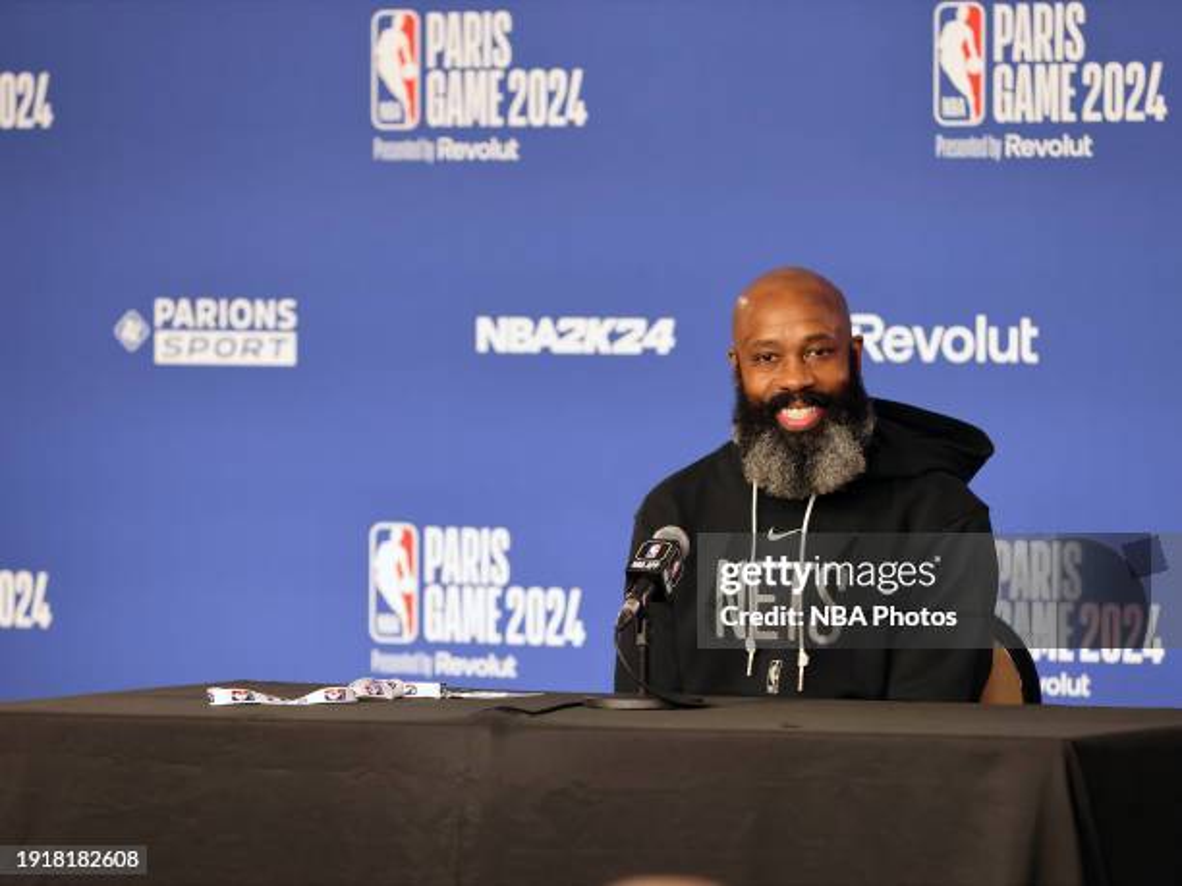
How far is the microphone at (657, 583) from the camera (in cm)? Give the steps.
Edge pixels: (670, 525), (636, 621)
True size across the line of sight ~ 15.1 cm
Size in the image = sqrt((670 - 636)**2 + (621 - 525)**2) = 102 px
Focal length ~ 3860 px
Depth = focal length * true size / size in the image = 3860 * 15.1 / 102 = 571.4 cm
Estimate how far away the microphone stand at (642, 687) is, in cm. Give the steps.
Edge pixels: (633, 602), (633, 710)
True size across the line of sight ~ 16.1 cm
Size in the image = 710 - 602 = 108 px
Depth = focal length * true size / size in the image = 3860 * 16.1 / 108 = 575.4 cm
